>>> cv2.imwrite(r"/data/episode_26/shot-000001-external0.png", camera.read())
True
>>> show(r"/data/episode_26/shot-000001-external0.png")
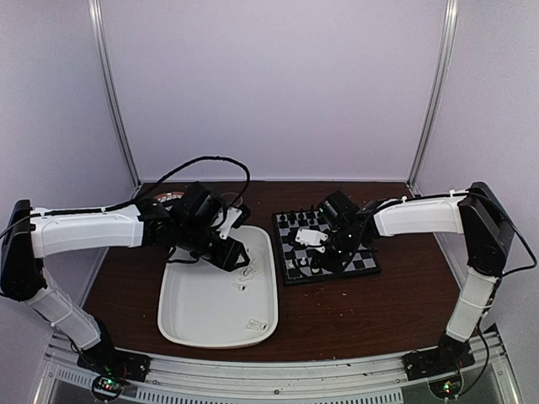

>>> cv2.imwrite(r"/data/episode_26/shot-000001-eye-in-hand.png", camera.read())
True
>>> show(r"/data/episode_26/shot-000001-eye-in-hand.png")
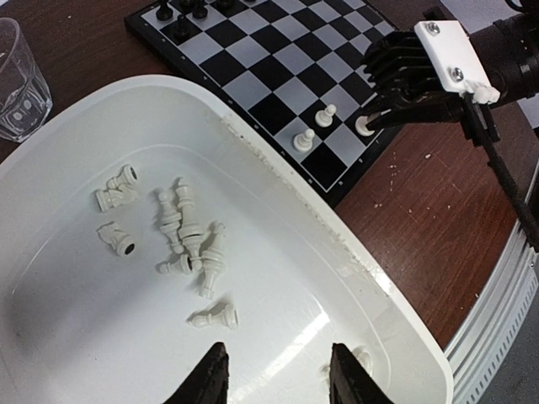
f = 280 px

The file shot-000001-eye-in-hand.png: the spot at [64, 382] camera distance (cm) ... 16
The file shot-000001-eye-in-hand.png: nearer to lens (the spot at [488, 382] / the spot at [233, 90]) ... spot at [233, 90]
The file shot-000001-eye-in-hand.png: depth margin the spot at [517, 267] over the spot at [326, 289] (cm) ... 9
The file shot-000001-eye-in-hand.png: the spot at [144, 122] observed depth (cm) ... 18
